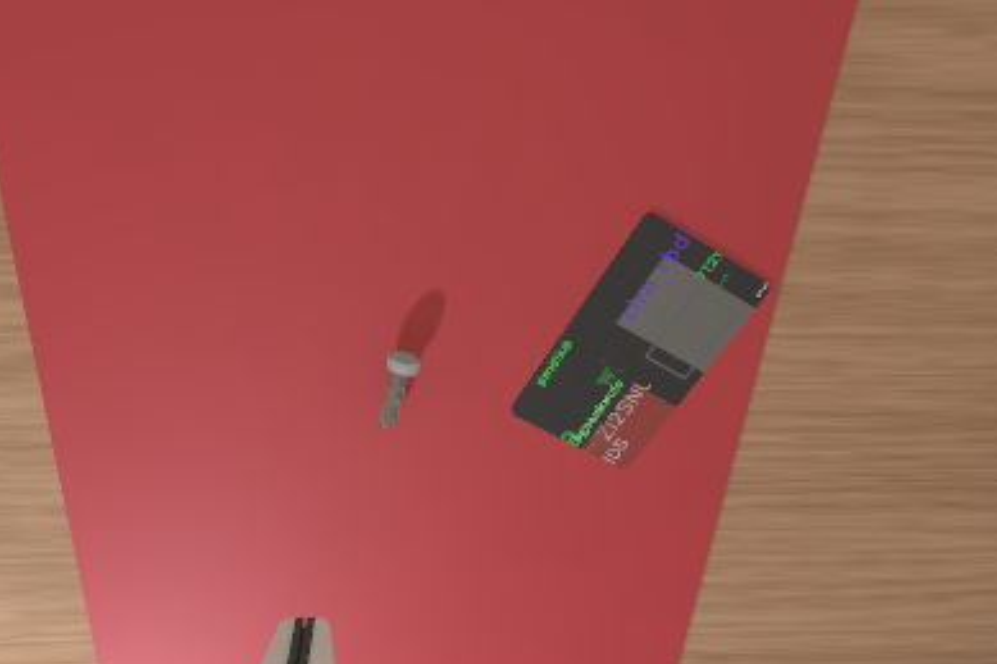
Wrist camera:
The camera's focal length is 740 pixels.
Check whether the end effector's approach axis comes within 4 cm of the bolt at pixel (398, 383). yes
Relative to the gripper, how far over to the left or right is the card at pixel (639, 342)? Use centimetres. 10.3 cm right
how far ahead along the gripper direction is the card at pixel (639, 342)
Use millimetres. 127 mm
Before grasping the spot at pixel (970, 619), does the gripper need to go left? no
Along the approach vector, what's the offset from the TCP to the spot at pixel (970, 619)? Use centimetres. 12.8 cm
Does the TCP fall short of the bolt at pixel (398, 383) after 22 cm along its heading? no
